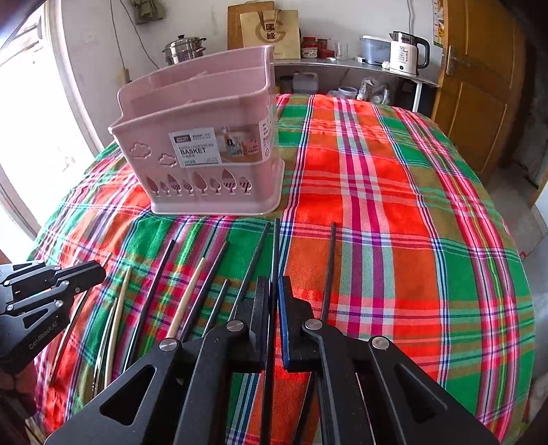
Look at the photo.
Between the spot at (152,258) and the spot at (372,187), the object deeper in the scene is the spot at (372,187).
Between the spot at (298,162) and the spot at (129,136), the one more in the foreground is the spot at (129,136).
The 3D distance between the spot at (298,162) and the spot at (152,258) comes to 18.9 centimeters.
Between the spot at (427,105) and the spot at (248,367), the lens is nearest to the spot at (248,367).
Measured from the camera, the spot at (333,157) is 25.0 centimeters away.
